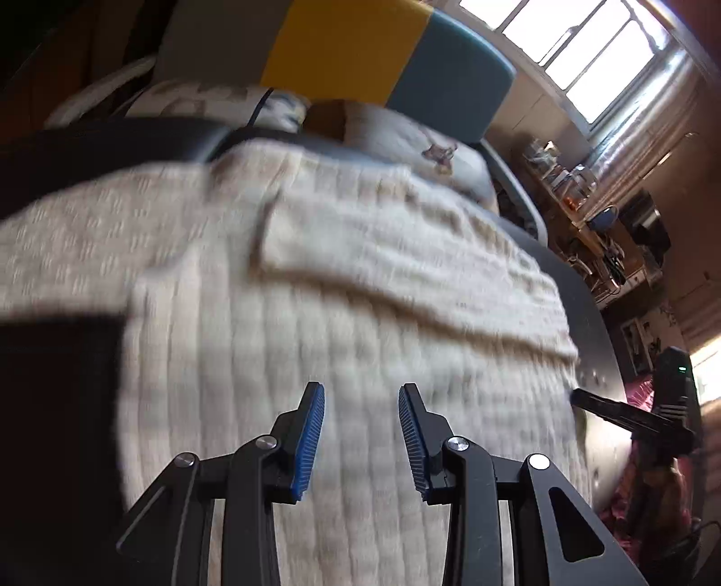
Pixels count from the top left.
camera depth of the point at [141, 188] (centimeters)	15.9
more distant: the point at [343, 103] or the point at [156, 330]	point at [343, 103]
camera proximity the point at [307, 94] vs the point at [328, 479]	point at [328, 479]
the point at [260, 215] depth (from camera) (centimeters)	19.5
